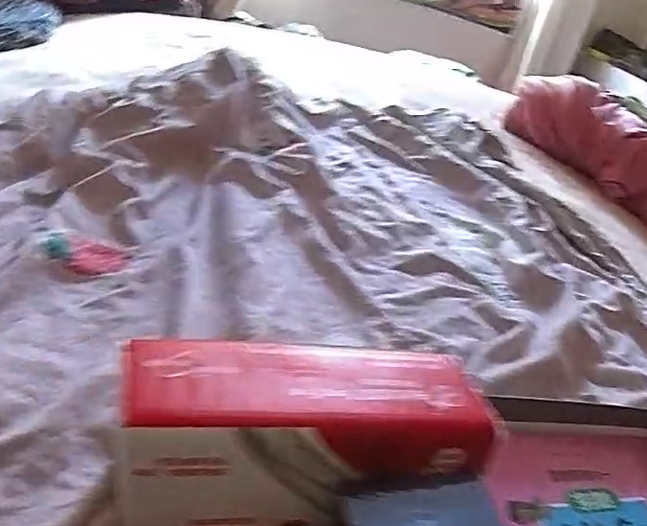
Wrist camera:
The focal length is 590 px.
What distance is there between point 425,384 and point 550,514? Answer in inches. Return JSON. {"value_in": 5.2}
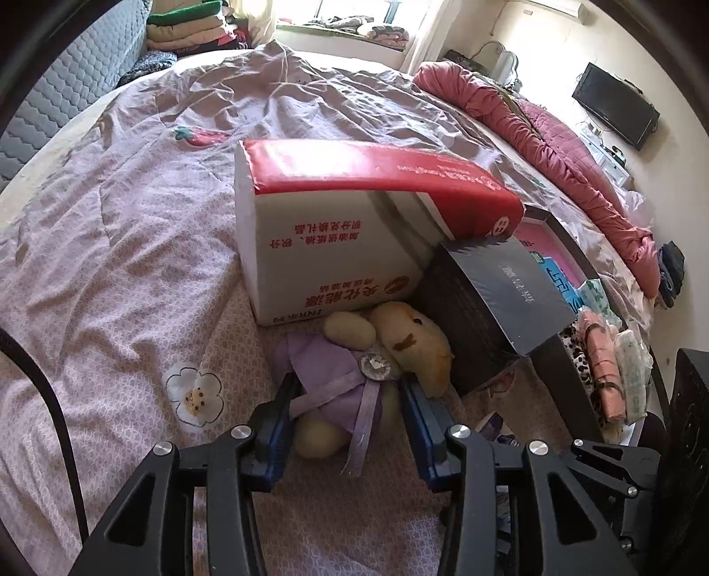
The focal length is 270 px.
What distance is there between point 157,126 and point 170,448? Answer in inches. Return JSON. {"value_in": 15.1}
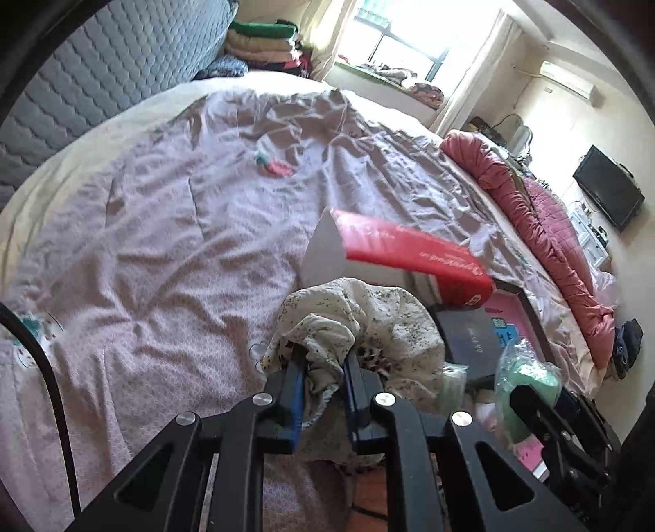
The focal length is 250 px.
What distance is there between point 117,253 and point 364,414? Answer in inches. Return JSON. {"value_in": 9.0}
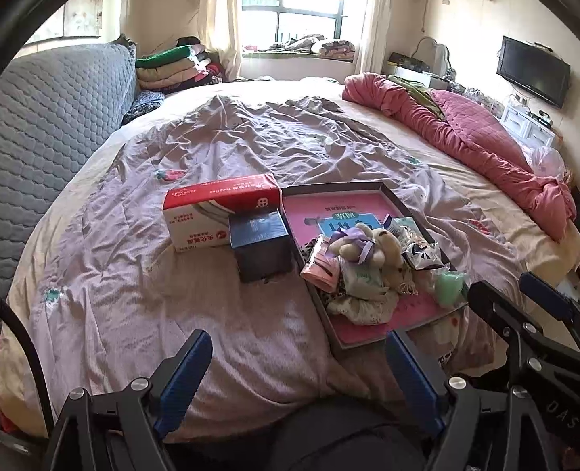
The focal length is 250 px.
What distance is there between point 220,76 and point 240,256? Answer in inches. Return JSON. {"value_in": 100.1}
